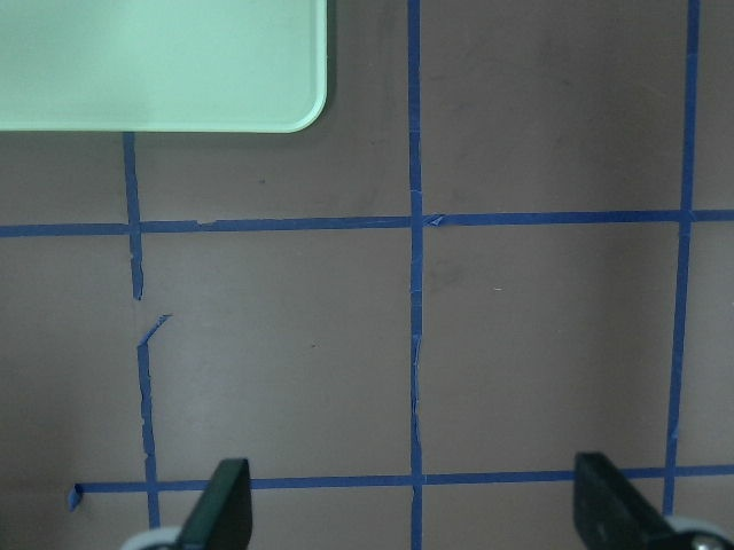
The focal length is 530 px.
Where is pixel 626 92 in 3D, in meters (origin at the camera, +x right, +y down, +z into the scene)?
(0.220, -0.157, 0.452)

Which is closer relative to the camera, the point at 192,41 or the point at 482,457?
the point at 192,41

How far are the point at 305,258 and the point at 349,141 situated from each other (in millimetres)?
107

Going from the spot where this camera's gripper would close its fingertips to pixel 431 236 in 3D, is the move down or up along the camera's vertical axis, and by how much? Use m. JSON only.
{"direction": "up", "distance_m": 0.093}

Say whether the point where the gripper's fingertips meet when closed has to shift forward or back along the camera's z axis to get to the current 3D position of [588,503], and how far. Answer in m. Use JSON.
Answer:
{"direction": "back", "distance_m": 0.024}

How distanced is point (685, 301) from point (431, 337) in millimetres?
230

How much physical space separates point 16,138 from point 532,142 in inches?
17.23

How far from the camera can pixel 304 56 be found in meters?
0.443

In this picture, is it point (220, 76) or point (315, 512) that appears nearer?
point (220, 76)

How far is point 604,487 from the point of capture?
0.127m

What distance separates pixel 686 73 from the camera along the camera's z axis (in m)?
0.451

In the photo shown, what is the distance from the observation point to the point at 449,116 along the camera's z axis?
45.2cm

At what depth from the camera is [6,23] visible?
0.434m

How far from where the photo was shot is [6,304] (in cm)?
46.4

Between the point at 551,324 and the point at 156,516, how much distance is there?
0.403 meters

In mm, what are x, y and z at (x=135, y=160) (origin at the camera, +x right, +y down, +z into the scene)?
(-197, -98, 451)

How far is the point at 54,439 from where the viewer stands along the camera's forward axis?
1.578 feet

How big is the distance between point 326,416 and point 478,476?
15.3cm

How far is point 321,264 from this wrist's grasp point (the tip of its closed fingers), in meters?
0.318

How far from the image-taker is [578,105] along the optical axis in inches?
17.83

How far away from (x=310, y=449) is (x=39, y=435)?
24.5cm

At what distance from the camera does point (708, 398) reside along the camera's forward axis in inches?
19.29

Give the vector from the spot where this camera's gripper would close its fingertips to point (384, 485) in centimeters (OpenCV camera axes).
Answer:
(0.3, 13.6, 33.4)

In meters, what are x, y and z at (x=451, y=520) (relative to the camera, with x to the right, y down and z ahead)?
(0.078, 0.230, 0.500)
